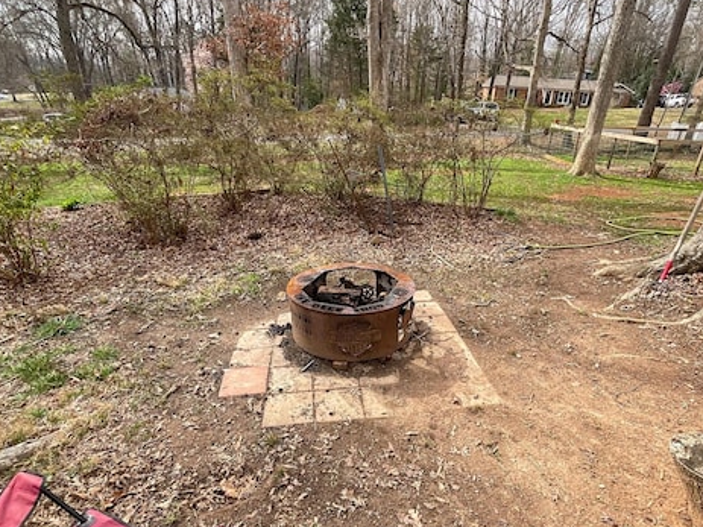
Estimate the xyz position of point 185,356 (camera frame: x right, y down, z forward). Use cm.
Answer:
(-137, 79, 363)

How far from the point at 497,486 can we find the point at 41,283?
17.2 feet

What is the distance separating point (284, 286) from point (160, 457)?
2.57 meters

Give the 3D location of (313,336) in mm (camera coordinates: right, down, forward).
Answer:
(-285, 578, 3313)

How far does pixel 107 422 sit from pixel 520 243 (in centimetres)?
546

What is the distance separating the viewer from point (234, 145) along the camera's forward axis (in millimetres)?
6800

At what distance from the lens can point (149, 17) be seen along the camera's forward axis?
78.5ft

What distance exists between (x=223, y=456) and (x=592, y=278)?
14.7 feet

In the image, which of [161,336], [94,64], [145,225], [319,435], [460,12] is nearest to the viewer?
[319,435]

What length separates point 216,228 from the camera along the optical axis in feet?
22.6

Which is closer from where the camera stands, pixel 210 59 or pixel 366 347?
pixel 366 347

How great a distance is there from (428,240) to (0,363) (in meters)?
5.05

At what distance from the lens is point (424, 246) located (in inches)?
245

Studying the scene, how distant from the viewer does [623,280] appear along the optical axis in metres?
4.73

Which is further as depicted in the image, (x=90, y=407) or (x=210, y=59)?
(x=210, y=59)

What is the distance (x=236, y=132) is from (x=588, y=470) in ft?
20.7

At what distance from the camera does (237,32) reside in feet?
34.2

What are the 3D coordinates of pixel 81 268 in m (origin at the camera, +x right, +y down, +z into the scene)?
(-3.31, 0.08, 5.52)

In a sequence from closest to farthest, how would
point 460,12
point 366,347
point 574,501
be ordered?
point 574,501 < point 366,347 < point 460,12

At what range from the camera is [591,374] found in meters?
3.23

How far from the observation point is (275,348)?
12.2 ft

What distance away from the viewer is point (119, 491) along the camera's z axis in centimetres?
234

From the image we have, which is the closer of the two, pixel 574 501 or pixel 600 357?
pixel 574 501
